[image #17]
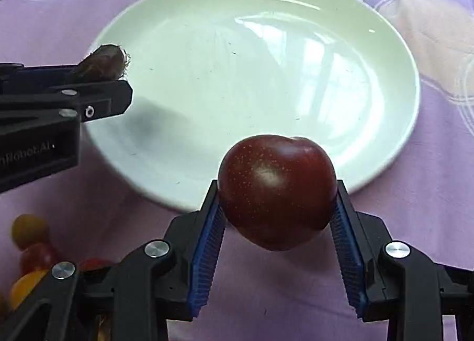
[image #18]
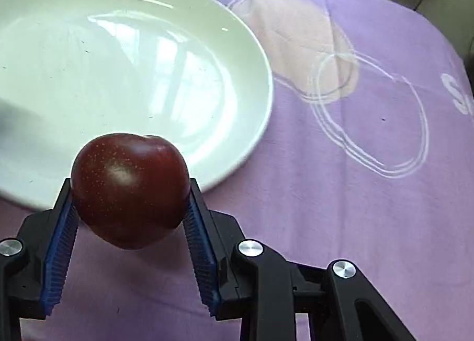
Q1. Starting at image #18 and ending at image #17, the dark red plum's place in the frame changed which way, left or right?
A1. right

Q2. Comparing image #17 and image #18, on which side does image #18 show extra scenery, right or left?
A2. right

